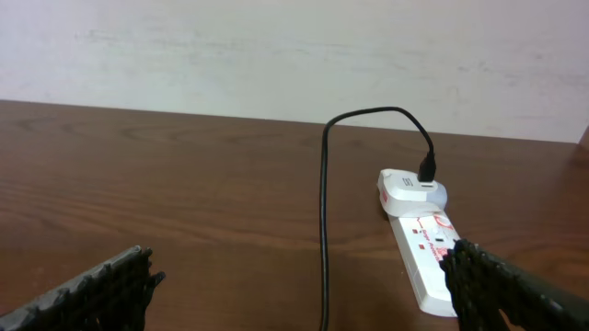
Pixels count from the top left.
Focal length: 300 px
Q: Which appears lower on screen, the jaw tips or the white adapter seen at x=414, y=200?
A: The jaw tips are lower in the image.
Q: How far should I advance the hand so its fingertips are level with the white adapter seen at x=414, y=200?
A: 21.3 cm more.
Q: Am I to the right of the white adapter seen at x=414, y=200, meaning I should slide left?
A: Nope
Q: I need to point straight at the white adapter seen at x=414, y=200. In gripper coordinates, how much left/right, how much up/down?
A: You'd move 13.5 cm right and 10.4 cm down.
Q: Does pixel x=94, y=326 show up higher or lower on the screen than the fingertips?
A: Pixel x=94, y=326 is lower in the camera image.
